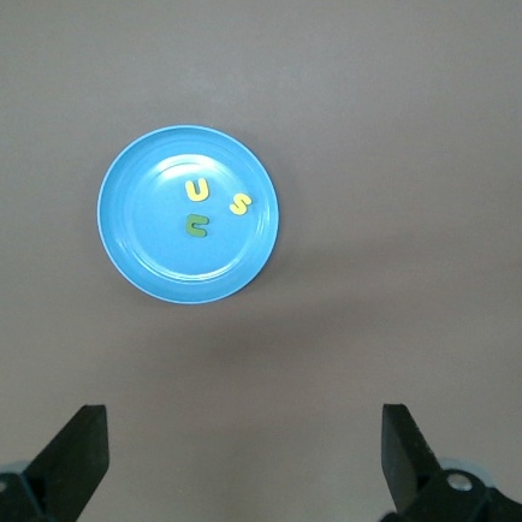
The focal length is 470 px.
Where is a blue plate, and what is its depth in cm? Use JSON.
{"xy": [188, 200], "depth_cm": 52.5}
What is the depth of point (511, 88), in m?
0.529
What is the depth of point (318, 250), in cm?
54.9
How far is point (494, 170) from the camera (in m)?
0.544
